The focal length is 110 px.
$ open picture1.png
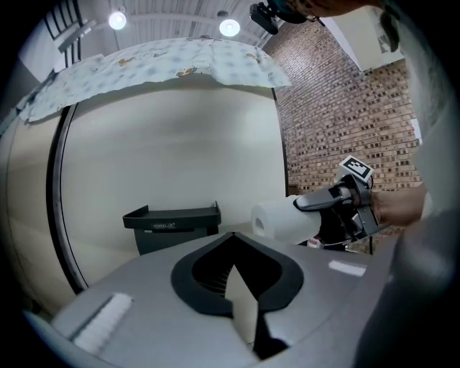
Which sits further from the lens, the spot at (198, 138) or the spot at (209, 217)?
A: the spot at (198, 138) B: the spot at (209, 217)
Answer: A: the spot at (198, 138)
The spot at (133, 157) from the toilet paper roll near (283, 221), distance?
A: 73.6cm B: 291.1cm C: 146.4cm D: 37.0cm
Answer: D: 37.0cm
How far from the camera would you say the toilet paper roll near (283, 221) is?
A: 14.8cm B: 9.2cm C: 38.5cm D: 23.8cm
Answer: A: 14.8cm
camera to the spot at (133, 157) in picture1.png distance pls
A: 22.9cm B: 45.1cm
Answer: A: 22.9cm
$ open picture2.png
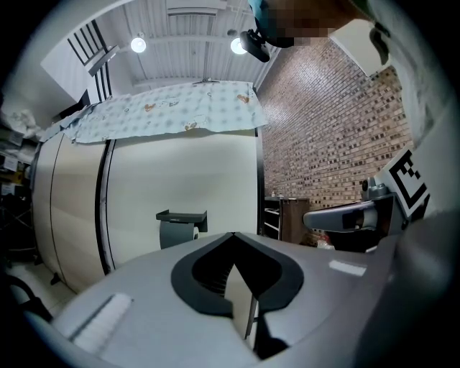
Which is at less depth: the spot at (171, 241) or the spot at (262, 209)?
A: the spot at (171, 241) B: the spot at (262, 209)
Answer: A: the spot at (171, 241)
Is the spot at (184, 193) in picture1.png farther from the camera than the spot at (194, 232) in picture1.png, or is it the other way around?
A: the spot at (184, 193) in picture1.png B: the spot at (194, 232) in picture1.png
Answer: A: the spot at (184, 193) in picture1.png
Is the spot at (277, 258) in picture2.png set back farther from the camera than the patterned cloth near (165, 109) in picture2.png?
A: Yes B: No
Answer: B: No
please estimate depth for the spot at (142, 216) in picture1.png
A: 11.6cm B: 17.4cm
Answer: B: 17.4cm
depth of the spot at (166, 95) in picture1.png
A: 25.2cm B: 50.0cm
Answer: A: 25.2cm
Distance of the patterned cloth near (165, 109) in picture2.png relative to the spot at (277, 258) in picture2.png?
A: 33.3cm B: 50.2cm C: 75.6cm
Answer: C: 75.6cm
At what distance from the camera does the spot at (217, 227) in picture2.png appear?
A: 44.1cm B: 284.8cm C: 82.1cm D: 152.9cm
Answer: A: 44.1cm
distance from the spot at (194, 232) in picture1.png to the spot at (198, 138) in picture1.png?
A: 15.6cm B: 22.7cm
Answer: B: 22.7cm
